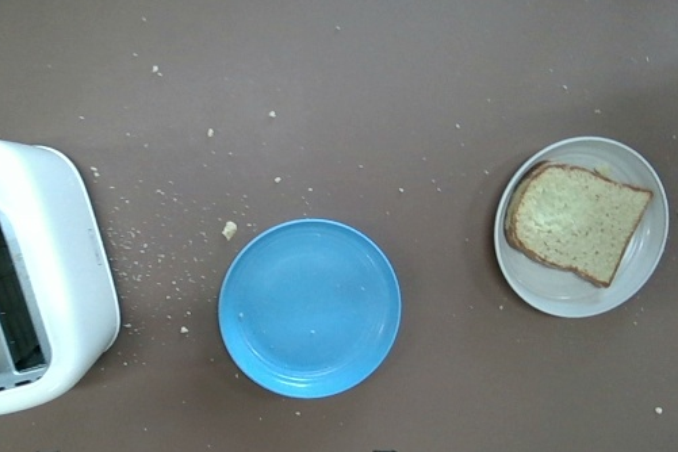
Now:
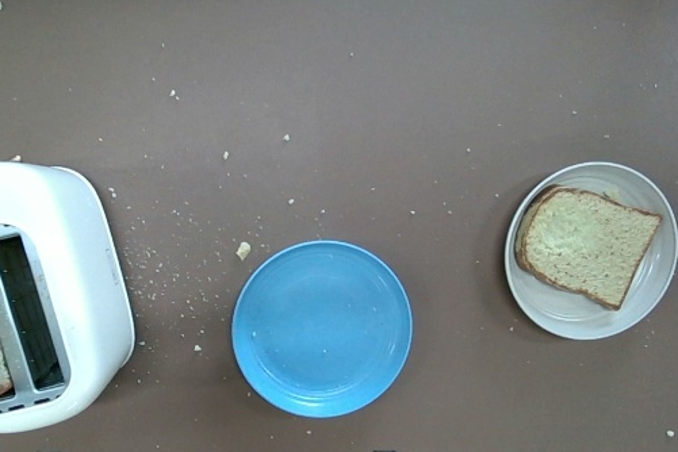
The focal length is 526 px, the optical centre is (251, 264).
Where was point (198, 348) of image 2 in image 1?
[184, 330]
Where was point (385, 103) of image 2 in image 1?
[372, 78]
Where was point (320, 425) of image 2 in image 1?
[309, 406]
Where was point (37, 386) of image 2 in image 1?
[17, 368]
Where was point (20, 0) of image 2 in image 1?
out of view
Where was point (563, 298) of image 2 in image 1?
[553, 276]
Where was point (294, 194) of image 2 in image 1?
[280, 172]
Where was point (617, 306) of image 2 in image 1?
[607, 283]
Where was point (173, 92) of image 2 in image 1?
[156, 68]
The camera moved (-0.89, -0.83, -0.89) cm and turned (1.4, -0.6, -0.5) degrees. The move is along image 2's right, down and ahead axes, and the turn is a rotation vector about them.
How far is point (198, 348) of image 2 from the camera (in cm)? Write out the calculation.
Match in image 1: (184, 330)
Lens distortion: small
Without the rotation = (184, 330) rotated by (-1.4, 0.6, 0.5) degrees = (189, 342)
Disparity in x = 189 − 198 = -9 px, too small to triangulate
Estimated depth ≈ 59.3 cm
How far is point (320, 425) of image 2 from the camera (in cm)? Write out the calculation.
Match in image 1: (309, 406)
Lens distortion: small
Without the rotation = (309, 406) rotated by (-1.4, 0.6, 0.5) degrees = (314, 421)
Disparity in x = 314 − 320 = -6 px, too small to triangulate
Estimated depth ≈ 60.9 cm
